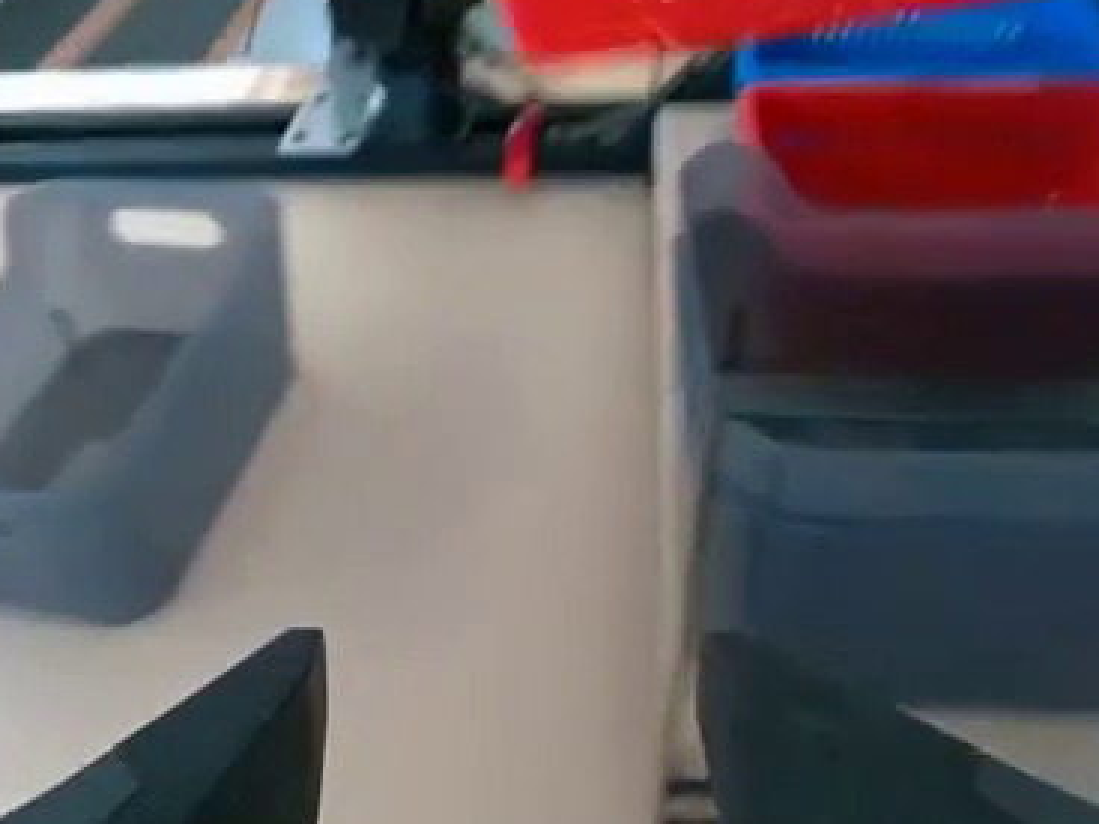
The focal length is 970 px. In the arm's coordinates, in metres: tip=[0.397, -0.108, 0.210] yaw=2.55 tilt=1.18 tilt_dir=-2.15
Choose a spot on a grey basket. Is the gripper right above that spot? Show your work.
Grey basket: at (150, 285)
Spot straight below the gripper: below the image
Offset right in the image ≈ -0.152 m
Offset up in the image ≈ 0.354 m
Image right, in the arm's axes = (cos(yaw), sin(yaw)) = (cos(2.55), sin(2.55)) = (-0.830, 0.558)
Image up, in the arm's axes = (-sin(yaw), cos(yaw)) = (-0.558, -0.830)
Move = offset right · image right + offset up · image up = -0.152 · (-0.830, 0.558) + 0.354 · (-0.558, -0.830) = (-0.071, -0.379) m
New position = tip + move = (0.397, -0.108) + (-0.071, -0.379) = (0.326, -0.487) m
Length of the move = √((-0.071)² + (-0.379)²) = 0.386 m
Lined up (within 0.02 m)? 0.386 ≥ 0.02, so no
